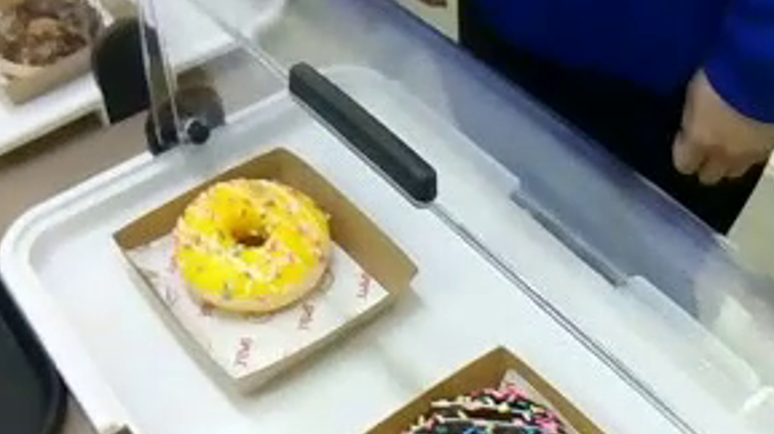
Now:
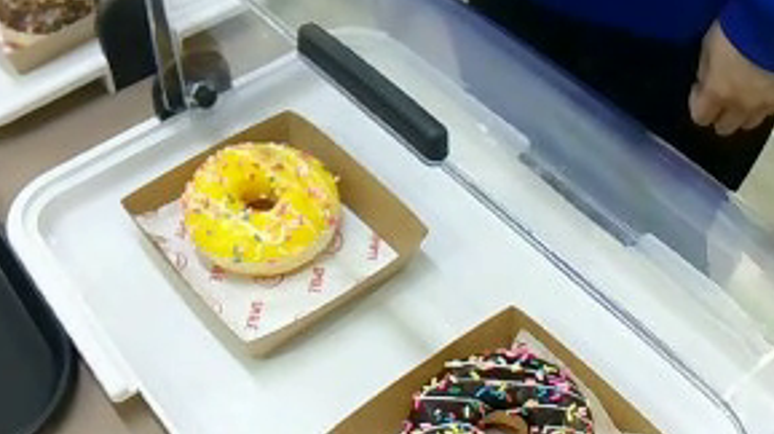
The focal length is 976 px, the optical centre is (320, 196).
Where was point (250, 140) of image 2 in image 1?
[242, 177]
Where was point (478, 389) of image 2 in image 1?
[465, 429]
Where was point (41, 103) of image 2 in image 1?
[35, 135]
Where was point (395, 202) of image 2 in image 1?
[384, 240]
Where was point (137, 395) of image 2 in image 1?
[125, 430]
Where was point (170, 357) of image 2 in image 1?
[158, 393]
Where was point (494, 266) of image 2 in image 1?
[482, 306]
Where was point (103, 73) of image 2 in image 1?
[97, 107]
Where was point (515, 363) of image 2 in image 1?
[502, 403]
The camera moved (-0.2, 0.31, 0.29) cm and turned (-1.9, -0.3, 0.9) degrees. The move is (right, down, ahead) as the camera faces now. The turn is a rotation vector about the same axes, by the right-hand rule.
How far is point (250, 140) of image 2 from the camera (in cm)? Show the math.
Match in image 1: (242, 177)
Lens distortion: small
With the camera's turn undone = (242, 177) rotated by (1.9, 0.3, -0.9) degrees = (247, 146)
Disparity in y = 146 - 140 = 6 px, too small to triangulate
Depth by eye ≈ 66.3 cm
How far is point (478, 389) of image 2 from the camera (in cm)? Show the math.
Match in image 1: (465, 429)
Lens distortion: small
With the camera's turn undone = (465, 429) rotated by (1.9, 0.3, -0.9) degrees = (473, 393)
Disparity in x = 473 - 478 = -5 px, too small to triangulate
Depth by eye ≈ 49.3 cm
